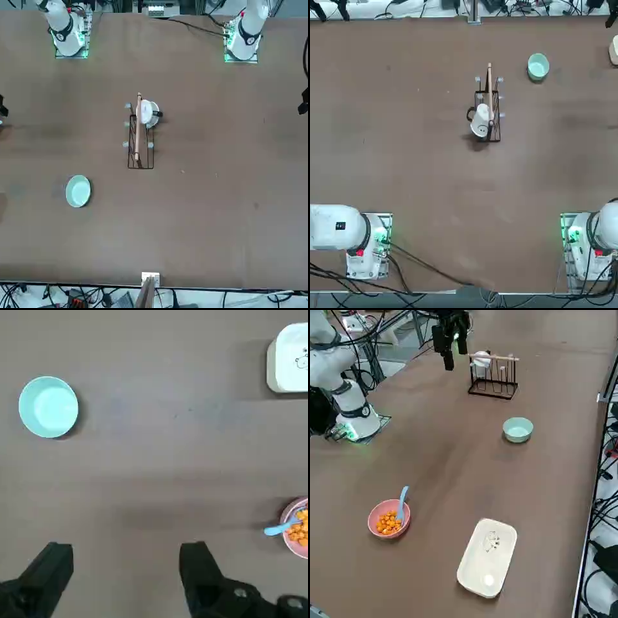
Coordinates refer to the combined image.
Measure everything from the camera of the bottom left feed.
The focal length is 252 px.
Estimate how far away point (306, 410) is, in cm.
52.7
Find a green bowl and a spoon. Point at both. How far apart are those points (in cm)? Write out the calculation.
Green bowl: pixel (48, 406), depth ≈ 53.5 cm
Spoon: pixel (279, 528), depth ≈ 49.5 cm
Offset in the image plane ≈ 53.6 cm
Depth offset = 53.5 - 49.5 = 4.0 cm
Total distance = √(offset in the image plane² + depth offset²) = √(53.6² + 4.0²) = 53.7 cm
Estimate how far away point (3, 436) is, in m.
0.547
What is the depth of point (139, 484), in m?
0.556
